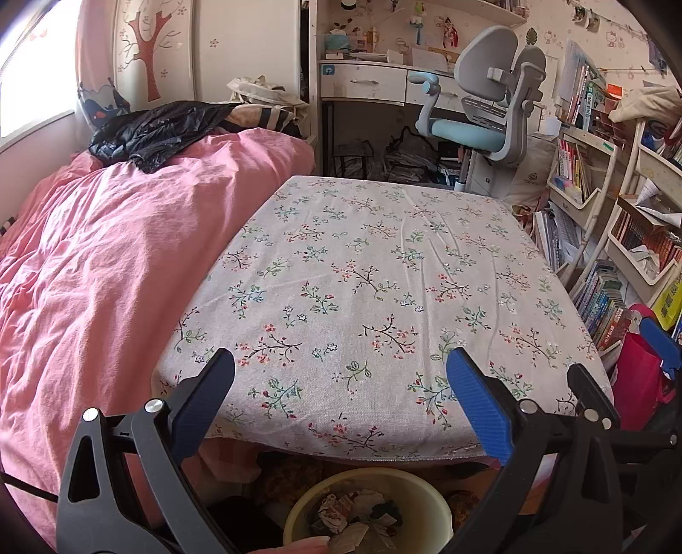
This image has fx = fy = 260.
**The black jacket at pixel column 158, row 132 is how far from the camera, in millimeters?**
About 609 mm.

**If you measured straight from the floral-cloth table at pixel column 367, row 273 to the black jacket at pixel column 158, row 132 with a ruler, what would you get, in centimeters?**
About 83.5 cm, straight-line.

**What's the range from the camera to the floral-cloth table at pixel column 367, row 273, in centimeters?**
It's roughly 31.1 cm from the lens.

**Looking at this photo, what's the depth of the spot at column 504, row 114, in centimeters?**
Roughly 63.4 cm from the viewpoint.

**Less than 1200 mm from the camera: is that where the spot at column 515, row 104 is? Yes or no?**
Yes.

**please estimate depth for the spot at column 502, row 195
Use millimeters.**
It's 961 mm away.

